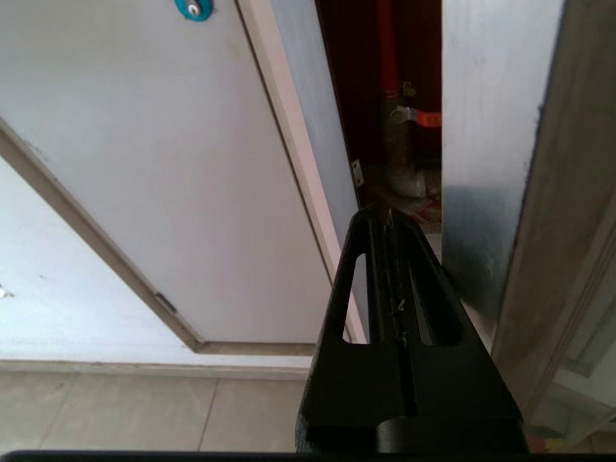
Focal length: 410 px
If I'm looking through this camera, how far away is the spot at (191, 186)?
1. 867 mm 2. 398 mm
1.
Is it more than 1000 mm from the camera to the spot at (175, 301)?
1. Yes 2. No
1.
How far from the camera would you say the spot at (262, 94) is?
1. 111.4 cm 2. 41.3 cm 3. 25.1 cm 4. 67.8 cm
4.
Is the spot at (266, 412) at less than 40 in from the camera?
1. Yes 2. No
2.
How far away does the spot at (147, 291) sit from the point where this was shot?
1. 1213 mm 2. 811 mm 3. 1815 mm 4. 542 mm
1.
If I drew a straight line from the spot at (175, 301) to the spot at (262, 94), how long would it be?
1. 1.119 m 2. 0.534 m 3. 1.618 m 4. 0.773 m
4.
